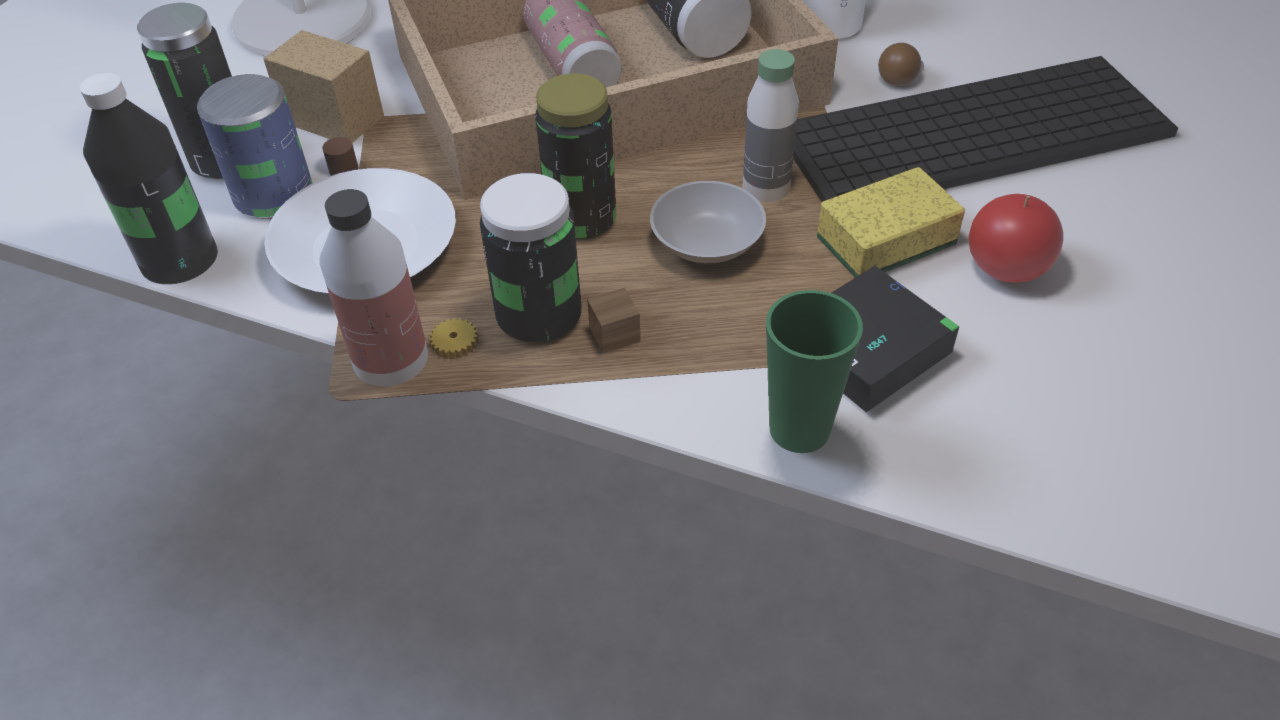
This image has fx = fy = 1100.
- dist the box located at (892, 337) to the gear located at (453, 338) (meters): 0.348
- distance from camera to the bowl located at (707, 221) (meters): 0.985
- straight-line distance the jar located at (531, 257) to the bowl located at (707, 221) (meters): 0.222
